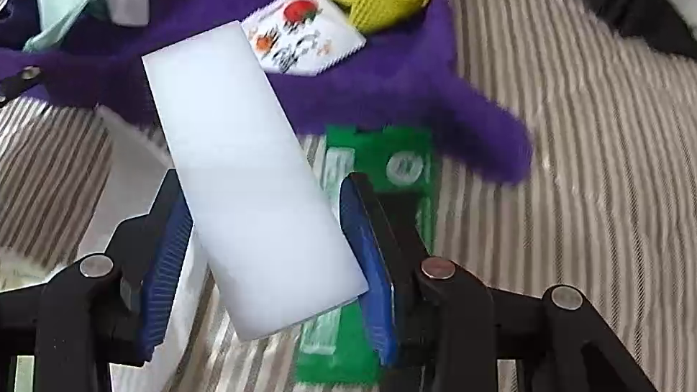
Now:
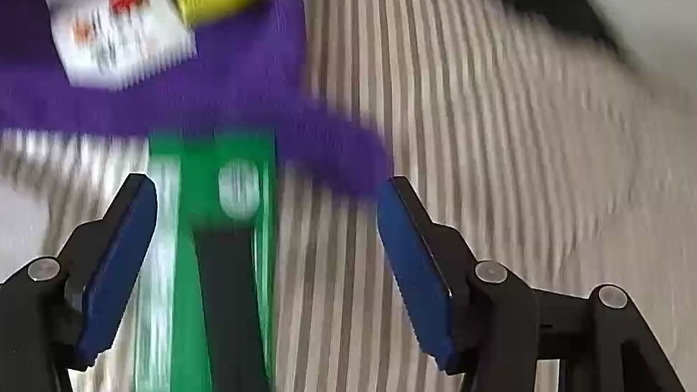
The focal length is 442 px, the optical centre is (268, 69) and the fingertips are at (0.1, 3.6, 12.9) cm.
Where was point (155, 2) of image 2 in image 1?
[327, 17]
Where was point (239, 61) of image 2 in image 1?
[405, 61]
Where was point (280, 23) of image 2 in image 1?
[438, 29]
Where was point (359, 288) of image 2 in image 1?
[505, 250]
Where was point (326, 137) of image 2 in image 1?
[479, 119]
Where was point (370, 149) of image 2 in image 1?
[513, 133]
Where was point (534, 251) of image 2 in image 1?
[645, 228]
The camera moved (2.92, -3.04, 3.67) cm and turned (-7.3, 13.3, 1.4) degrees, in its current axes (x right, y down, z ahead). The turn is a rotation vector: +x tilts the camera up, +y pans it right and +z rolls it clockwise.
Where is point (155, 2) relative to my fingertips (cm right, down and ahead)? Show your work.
In image 1: (327, 17)
Lens distortion: small
Corrected for the turn = (327, 17) rotated by (7.3, -13.3, -1.4) degrees = (222, -41)
Parallax in x = 222 - 155 = 67 px
Pixels from centre = 222 - 268 = -46 px
Depth = (focal length * move right - pixels from centre * move ahead) / parallax = (442 * 2.92 - (-46) * 3.67) / 67 = (1290.64 - (-168.82)) / 67 = 1459.46 / 67 = 21.8 cm
Right of the camera ~ -5.7 cm
Down from the camera ~ -3.4 cm
From the fingertips = (right, down, depth) - fingertips = (-5.7, -3.4, 21.8) - (0.1, 3.6, 12.9) = (-5.8, -7.0, 8.9) cm
Is that point where the fingertips would close? no
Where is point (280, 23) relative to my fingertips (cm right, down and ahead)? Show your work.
In image 1: (438, 29)
Lens distortion: small
Corrected for the turn = (438, 29) rotated by (7.3, -13.3, -1.4) degrees = (328, -28)
Parallax in y = -28 - 23 = -51 px
Pixels from centre = -28 - 69 = -97 px
Depth = (focal length * move down - pixels from centre * move ahead) / parallax = (442 * (-3.04) - (-97) * 3.67) / (-51) = (-1343.68 - (-355.99)) / (-51) = -987.69 / (-51) = 19.4 cm
Right of the camera = (x - centre x) * depth / focal length = (280 - 268) * 19.4 / 442 = 0.5 cm
Down from the camera = (y - centre y) * depth / focal length = (23 - 69) * 19.4 / 442 = -2.0 cm
From the fingertips = (right, down, depth) - fingertips = (0.5, -2.0, 19.4) - (0.1, 3.6, 12.9) = (0.4, -5.6, 6.5) cm
Is that point where the fingertips would close? no
